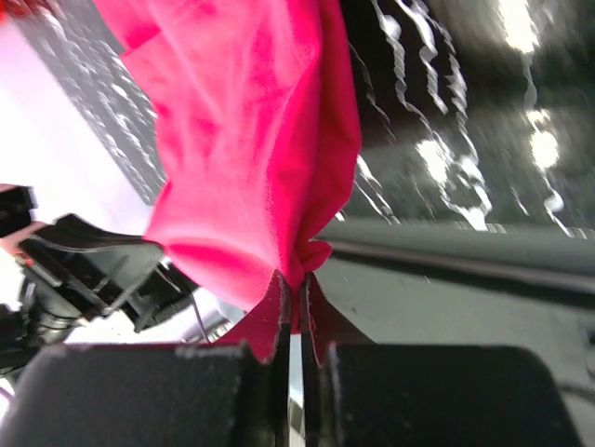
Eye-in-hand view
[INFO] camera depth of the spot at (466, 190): 17 cm
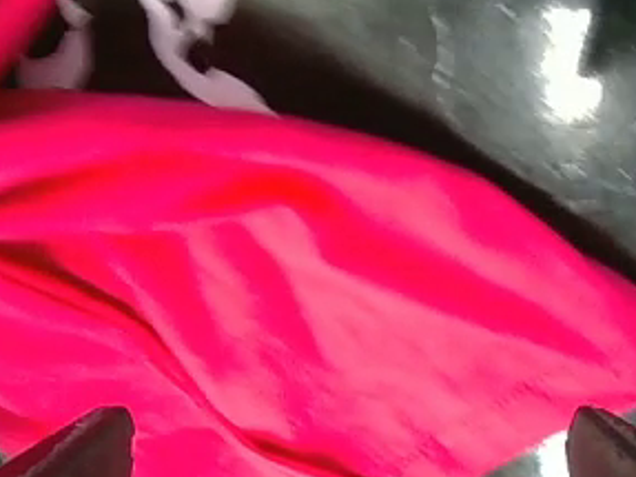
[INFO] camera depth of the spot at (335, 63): 20 cm
